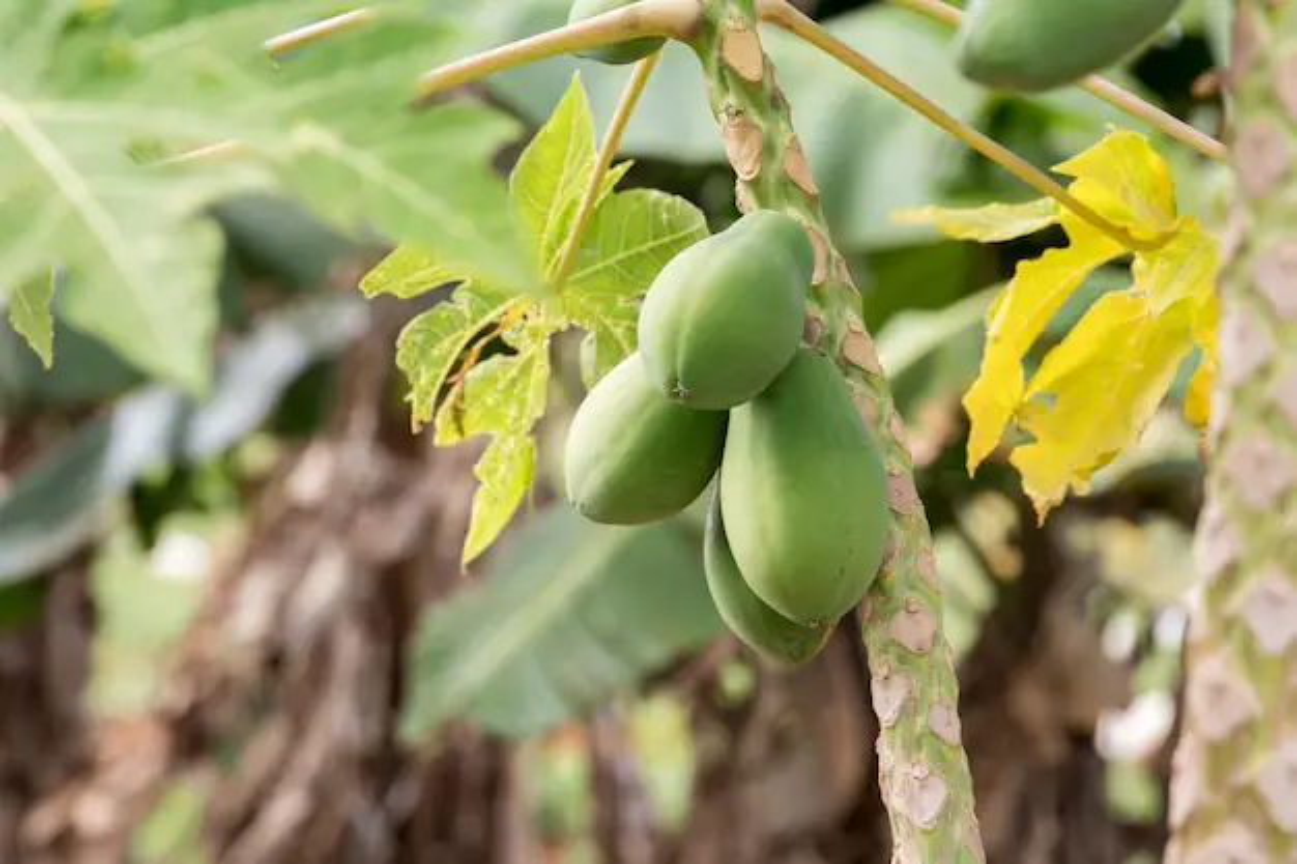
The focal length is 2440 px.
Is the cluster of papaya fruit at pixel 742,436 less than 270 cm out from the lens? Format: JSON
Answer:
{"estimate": true}
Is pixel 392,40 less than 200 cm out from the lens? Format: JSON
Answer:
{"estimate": true}
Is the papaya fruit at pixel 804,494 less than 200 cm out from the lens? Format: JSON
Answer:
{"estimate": true}
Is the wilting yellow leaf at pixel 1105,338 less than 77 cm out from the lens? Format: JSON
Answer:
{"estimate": false}
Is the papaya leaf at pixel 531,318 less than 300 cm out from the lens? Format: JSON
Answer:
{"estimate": true}
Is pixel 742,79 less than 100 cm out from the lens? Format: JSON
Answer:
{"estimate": false}
